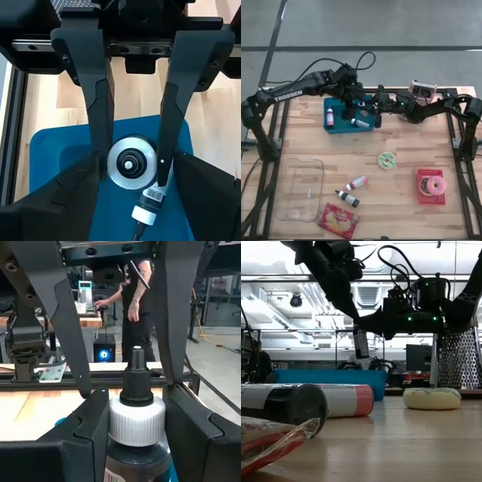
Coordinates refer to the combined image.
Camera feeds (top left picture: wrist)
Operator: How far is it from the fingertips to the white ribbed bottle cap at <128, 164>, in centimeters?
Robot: 0.7
